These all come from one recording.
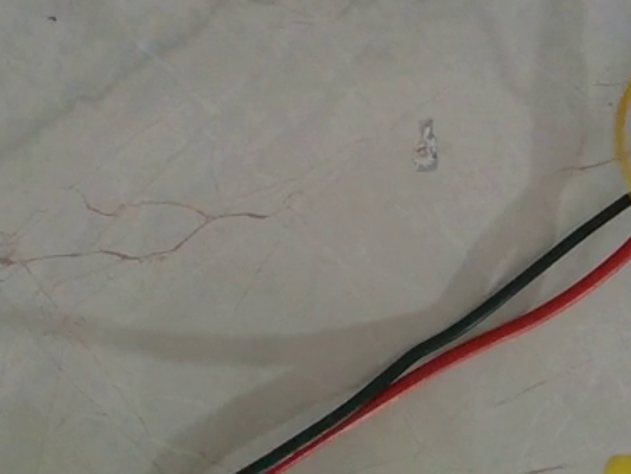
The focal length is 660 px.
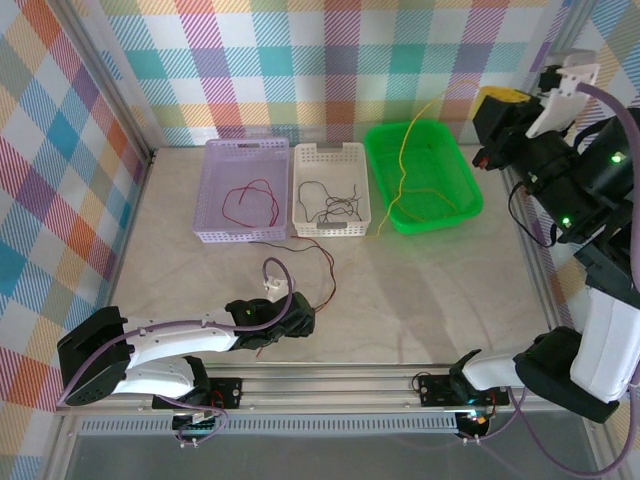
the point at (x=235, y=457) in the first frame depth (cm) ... 12.9
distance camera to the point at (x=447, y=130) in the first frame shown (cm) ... 14.5
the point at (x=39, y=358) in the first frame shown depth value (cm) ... 12.5
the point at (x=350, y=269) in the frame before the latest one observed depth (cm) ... 13.7
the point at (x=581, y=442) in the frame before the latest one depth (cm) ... 14.1
